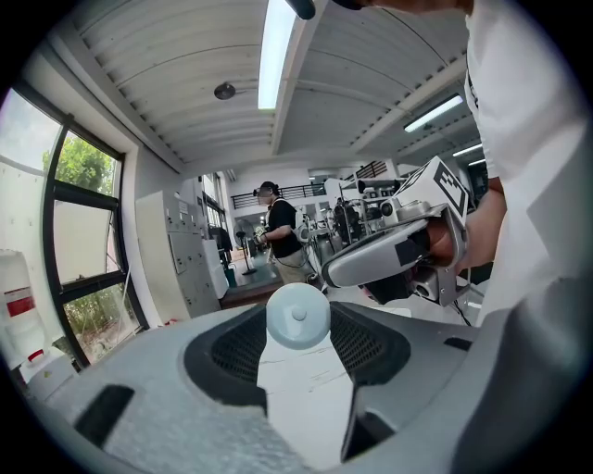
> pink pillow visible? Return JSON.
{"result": false}
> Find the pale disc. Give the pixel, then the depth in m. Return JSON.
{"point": [297, 315], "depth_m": 0.09}
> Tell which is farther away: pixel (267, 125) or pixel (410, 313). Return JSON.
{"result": "pixel (267, 125)"}
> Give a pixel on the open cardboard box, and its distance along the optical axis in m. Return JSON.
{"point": null, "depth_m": null}
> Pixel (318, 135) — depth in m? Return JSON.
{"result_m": 2.46}
